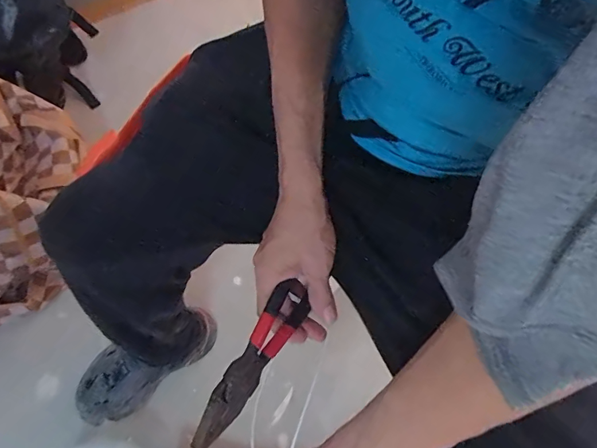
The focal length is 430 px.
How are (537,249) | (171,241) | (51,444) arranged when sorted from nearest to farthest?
(537,249), (171,241), (51,444)

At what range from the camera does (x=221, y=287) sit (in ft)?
2.97

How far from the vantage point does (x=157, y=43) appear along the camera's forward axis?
1.27 metres

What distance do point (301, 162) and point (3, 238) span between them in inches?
22.84

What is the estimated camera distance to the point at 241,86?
1.696 ft

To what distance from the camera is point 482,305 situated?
262mm

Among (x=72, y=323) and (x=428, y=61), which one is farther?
(x=72, y=323)

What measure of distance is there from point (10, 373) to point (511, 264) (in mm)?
942

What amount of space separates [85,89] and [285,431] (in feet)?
3.11

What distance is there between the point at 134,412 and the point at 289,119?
0.66 meters

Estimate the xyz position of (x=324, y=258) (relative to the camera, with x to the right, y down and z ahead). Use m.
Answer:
(0.022, 0.031, 0.401)

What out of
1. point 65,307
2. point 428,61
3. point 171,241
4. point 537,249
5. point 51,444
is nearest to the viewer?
point 537,249

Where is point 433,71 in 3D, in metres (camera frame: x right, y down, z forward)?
(0.105, -0.120, 0.347)

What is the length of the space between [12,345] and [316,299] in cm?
74.4

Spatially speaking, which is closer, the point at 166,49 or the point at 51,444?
the point at 51,444

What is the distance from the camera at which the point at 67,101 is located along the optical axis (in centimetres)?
104.0

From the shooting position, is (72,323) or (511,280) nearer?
(511,280)

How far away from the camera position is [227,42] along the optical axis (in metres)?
0.47

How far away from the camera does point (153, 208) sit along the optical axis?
0.50 meters

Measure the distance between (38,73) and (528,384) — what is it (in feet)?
3.59

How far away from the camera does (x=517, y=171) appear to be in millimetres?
198

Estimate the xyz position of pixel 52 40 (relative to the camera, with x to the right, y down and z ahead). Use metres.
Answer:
(-0.572, -0.425, 0.948)

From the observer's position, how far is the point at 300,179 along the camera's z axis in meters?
0.39
